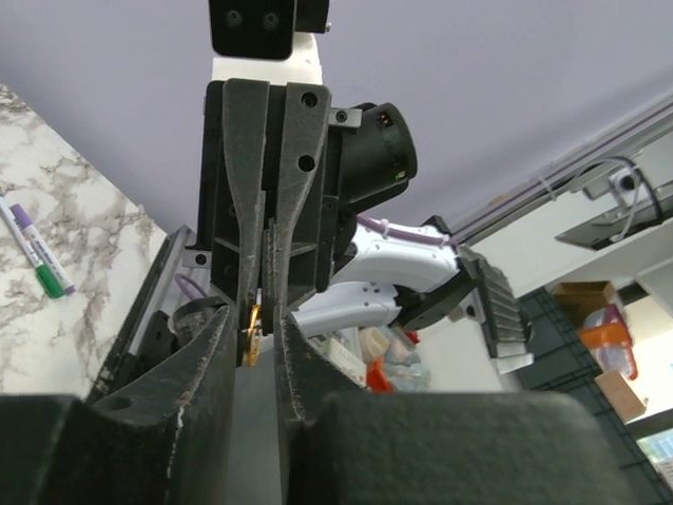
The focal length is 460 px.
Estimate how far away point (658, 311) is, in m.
2.656
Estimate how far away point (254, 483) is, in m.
0.596
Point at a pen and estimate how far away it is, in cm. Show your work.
Location: (21, 218)
Edge pixels: (12, 205), (71, 294)
Span in the image = sqrt((71 - 12)**2 + (294 - 205)**2) = 107 px
True span ~ 12.4 cm
Depth = focal length * true span / span in the image = 460 * 12.4 / 107 = 53.3 cm
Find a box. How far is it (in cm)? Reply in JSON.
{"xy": [631, 406], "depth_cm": 204.3}
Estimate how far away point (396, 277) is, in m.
0.470
